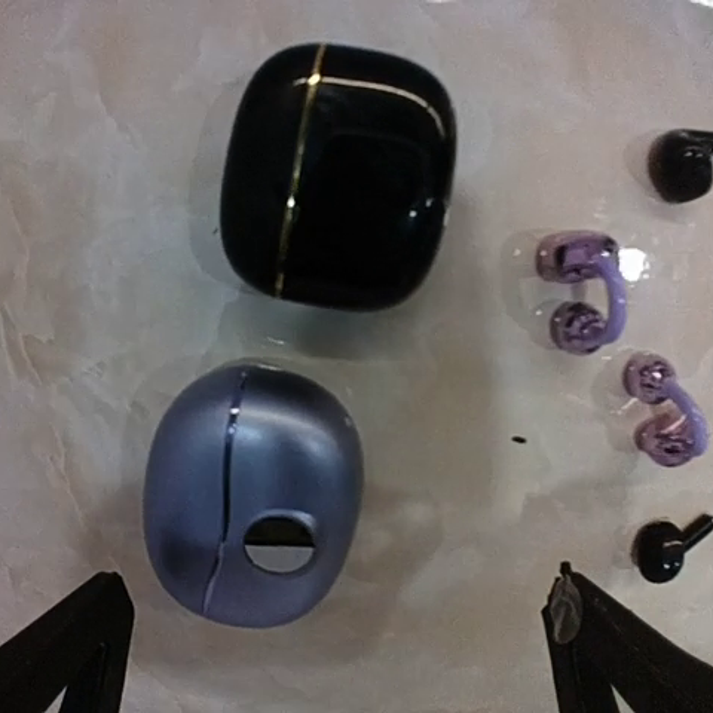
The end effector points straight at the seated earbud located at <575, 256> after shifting 0.050m to the right and 0.063m up.
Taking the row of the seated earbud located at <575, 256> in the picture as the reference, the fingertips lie below it.
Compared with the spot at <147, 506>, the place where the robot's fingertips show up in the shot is lower.
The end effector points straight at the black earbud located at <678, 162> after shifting 0.083m to the right and 0.087m up.
